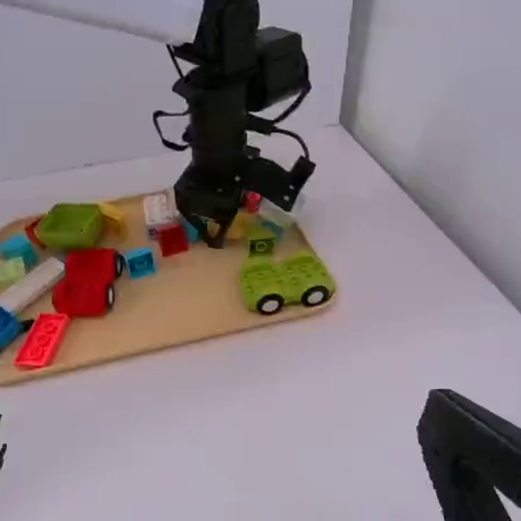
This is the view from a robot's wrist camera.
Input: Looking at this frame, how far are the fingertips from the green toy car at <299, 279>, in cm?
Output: 38.3
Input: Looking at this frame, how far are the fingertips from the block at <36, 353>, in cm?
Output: 38.2
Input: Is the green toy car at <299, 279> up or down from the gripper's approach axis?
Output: down
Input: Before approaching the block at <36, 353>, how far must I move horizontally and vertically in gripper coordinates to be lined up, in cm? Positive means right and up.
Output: -16.9, -20.3
